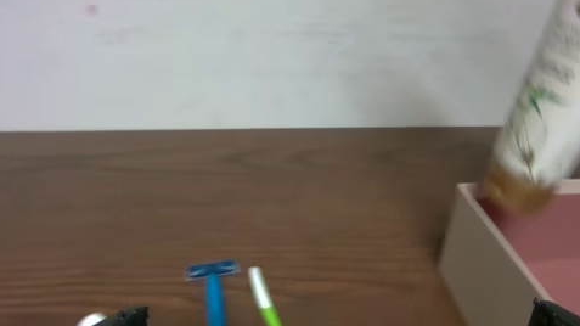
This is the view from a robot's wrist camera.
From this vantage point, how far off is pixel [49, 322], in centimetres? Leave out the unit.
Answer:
30.3
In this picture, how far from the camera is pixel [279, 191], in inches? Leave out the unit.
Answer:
18.2
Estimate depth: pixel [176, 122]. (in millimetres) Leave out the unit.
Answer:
612
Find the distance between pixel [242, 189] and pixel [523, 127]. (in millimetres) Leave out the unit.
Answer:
313
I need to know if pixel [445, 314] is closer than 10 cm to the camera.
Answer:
No
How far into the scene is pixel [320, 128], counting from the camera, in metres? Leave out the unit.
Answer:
0.625
